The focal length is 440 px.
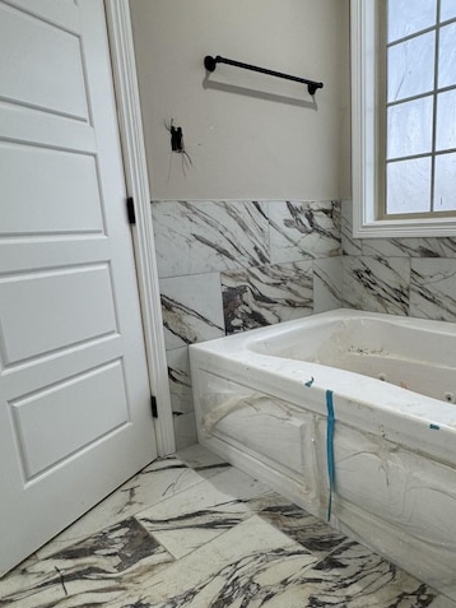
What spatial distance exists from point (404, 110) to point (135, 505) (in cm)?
233

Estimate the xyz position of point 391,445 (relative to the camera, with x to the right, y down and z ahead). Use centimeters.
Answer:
(46, 40, 115)

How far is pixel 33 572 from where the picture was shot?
4.58 ft

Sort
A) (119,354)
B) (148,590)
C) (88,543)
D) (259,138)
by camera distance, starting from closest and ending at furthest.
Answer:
(148,590), (88,543), (119,354), (259,138)

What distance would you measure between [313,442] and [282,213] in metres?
1.28

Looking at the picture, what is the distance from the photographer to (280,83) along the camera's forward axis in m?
2.23

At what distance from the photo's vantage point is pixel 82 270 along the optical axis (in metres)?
1.65

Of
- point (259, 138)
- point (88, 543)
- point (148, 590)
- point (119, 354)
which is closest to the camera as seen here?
point (148, 590)

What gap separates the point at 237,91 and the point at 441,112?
1.03 metres

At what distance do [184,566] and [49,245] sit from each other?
1.12 metres

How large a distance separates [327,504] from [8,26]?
1.77 metres

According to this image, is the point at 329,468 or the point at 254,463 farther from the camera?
the point at 254,463

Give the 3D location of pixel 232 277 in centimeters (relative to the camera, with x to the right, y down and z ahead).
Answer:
(4, -12, 215)

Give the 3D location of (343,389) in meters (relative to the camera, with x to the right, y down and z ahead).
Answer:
(0.36, 0.27, 1.30)

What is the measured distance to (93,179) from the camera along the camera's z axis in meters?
1.69

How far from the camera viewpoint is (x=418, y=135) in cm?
228

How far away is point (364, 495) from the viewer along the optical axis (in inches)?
49.2

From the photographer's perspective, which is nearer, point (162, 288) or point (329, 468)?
point (329, 468)

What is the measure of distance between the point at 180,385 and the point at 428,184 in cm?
166

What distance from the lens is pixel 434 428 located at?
3.38 ft

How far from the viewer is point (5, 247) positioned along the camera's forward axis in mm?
1416

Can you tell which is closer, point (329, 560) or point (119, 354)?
point (329, 560)

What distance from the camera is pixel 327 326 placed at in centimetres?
223
